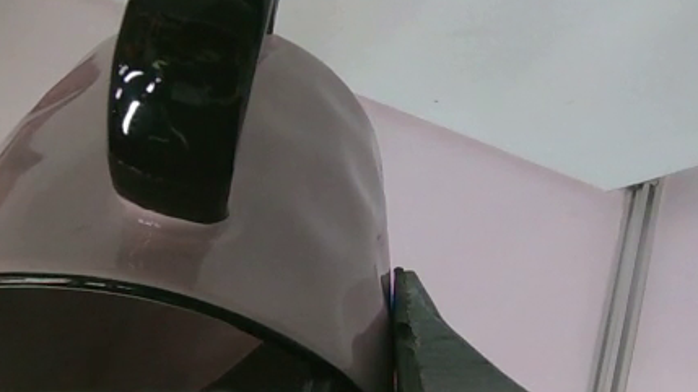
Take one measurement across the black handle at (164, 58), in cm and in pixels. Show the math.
True size ≈ 1.5 cm
Edge pixels: (115, 46), (251, 79)
Size in pixels = √((251 - 115)² + (79 - 46)²) = 140 px
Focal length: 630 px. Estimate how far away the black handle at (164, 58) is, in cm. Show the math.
Distance from the camera = focal length × true size / size in pixels = 630 × 1.5 / 140 = 6.8 cm
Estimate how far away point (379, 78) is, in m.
0.669
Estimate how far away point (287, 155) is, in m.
0.108
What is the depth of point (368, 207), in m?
0.121
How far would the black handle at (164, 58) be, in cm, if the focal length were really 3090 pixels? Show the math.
Distance from the camera = focal length × true size / size in pixels = 3090 × 1.5 / 140 = 33.1 cm
